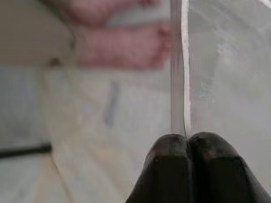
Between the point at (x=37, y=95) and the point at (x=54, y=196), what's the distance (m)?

0.231 m.

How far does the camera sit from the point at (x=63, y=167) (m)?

0.720 m.

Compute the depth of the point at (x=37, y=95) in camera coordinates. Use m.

0.761 m.

